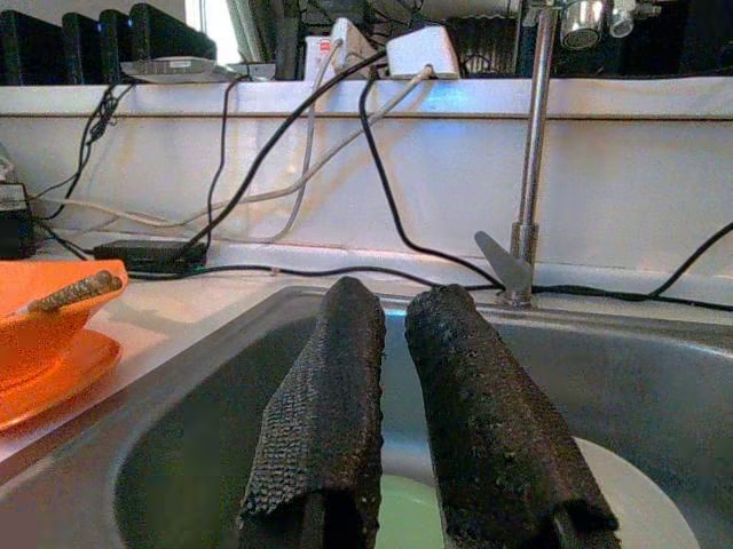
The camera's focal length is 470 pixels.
Depth check: which is nearer the camera, the spot at pixel column 83, row 157 or the spot at pixel column 611, row 251?

spot at pixel column 611, row 251

Next: depth of the spot at pixel column 315, row 184 minus depth of the spot at pixel column 44, row 324. Answer in millimeters. Number only.

310

At what distance from the camera does the spot at pixel column 160, row 203 appear (millimeters)? Number only.

628

Tell me if the spot at pixel column 612, row 154 is nearer to the camera than 900 mm. True or false?

True

Range to the spot at pixel column 116, row 437 (millimeters)? Number only.

253

